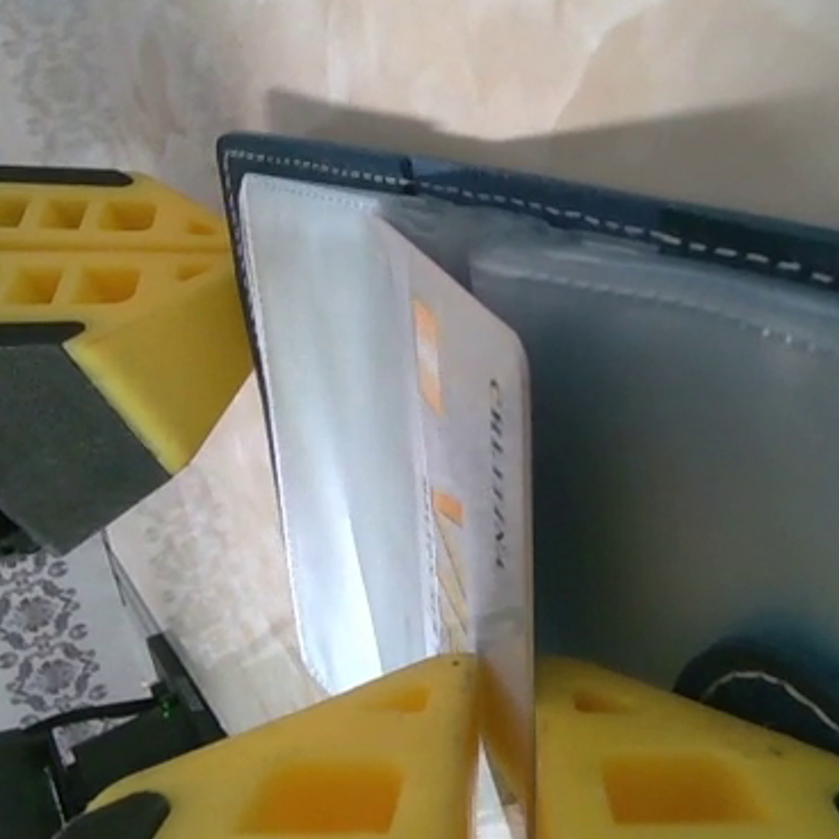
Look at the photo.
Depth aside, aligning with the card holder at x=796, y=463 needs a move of 23 mm to the right and 33 mm up.
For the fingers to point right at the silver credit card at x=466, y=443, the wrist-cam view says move up.
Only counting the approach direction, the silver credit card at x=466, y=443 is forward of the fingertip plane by 10 mm.
